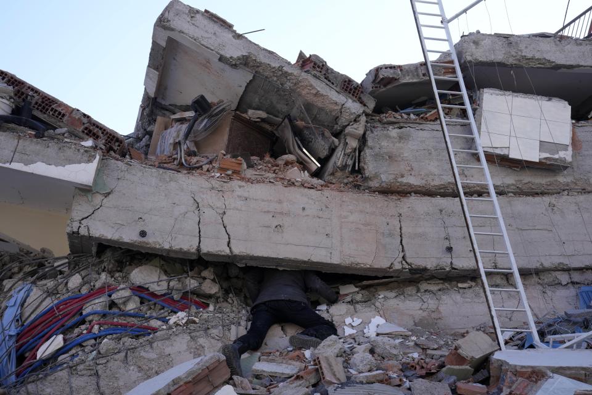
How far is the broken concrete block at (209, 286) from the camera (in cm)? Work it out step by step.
Edge pixels: (194, 289), (219, 292)
Real size ≈ 30.7 cm
Size in pixels = √((219 - 194)² + (292 - 289)²) = 25 px
Focal length ≈ 530 px
Depth = focal length × real size / size in pixels = 530 × 30.7 / 25 = 650.8 cm
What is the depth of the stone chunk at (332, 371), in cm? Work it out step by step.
Edge pixels: (315, 358), (346, 381)
Real size ≈ 30.9 cm
Size in pixels = √((346 - 315)² + (381 - 358)²) = 39 px
Depth = focal length × real size / size in pixels = 530 × 30.9 / 39 = 419.9 cm
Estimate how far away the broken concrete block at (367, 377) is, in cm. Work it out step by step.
Edge pixels: (351, 378), (387, 375)
Real size ≈ 28.8 cm
Size in pixels = √((387 - 351)² + (378 - 375)²) = 36 px
Depth = focal length × real size / size in pixels = 530 × 28.8 / 36 = 424.0 cm
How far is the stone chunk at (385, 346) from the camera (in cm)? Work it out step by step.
Edge pixels: (371, 348), (400, 348)
Real size ≈ 26.8 cm
Size in pixels = 400 - 371 = 29 px
Depth = focal length × real size / size in pixels = 530 × 26.8 / 29 = 489.8 cm
